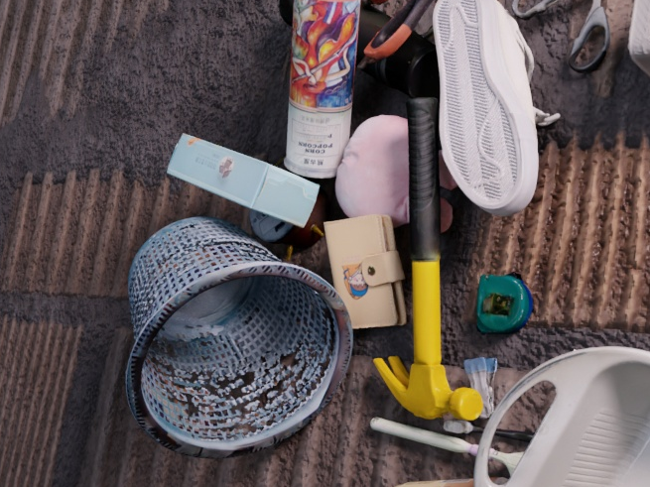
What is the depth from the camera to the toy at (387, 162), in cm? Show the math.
Edge pixels: (337, 201), (448, 201)
Physical size across the line of sight ≈ 11.4 cm
Size in the image = 448 − 337 = 111 px
Focal length ≈ 910 px
Distance from the camera = focal length × physical size / size in the image = 910 × 11.4 / 111 = 93.5 cm
